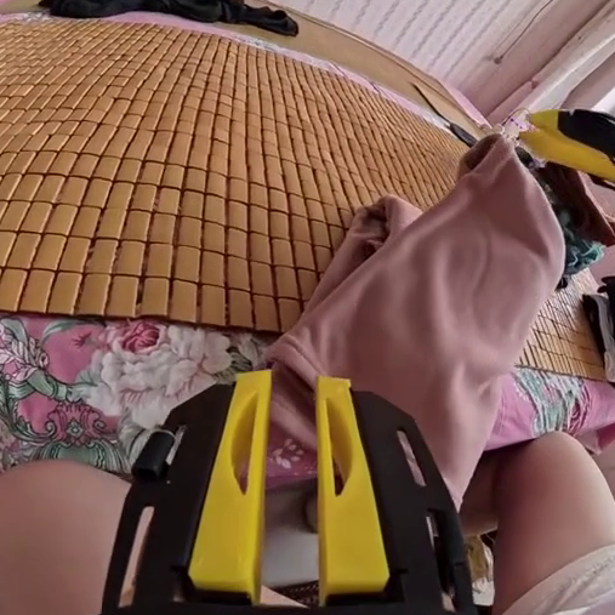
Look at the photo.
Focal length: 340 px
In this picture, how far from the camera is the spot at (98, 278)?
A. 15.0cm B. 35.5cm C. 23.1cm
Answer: C.
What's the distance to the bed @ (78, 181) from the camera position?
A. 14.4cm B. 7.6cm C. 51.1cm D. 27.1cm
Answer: D.
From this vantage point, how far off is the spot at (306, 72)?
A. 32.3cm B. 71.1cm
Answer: B.
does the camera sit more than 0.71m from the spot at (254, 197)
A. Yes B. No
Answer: B.
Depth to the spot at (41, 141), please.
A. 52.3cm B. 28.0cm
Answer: B.
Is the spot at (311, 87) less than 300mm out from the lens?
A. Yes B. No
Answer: B.
